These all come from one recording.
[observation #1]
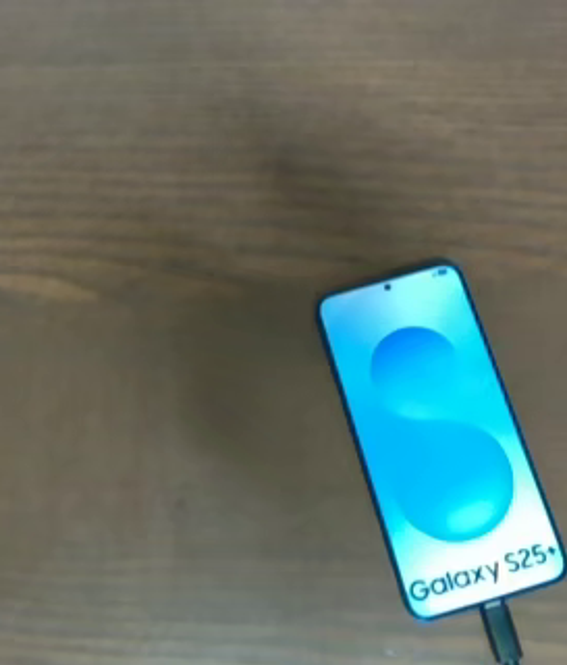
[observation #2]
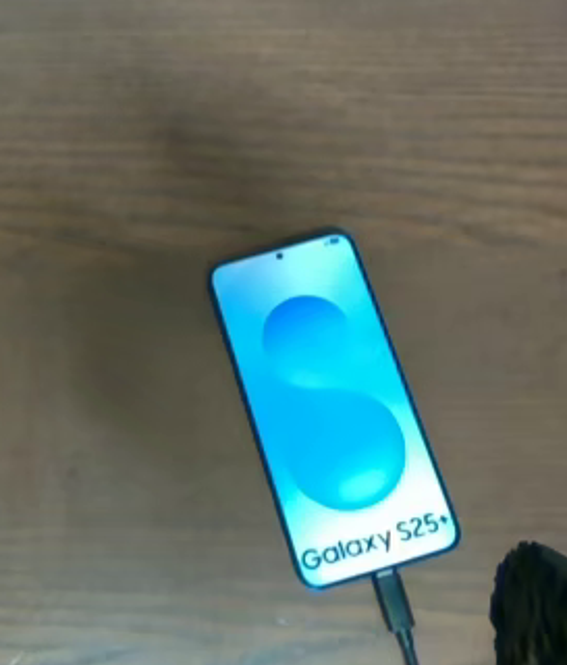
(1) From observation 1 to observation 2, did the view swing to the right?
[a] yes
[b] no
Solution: [a] yes
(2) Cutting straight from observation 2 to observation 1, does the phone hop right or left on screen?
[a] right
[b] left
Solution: [a] right
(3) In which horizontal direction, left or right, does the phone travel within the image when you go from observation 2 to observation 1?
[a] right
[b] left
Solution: [a] right
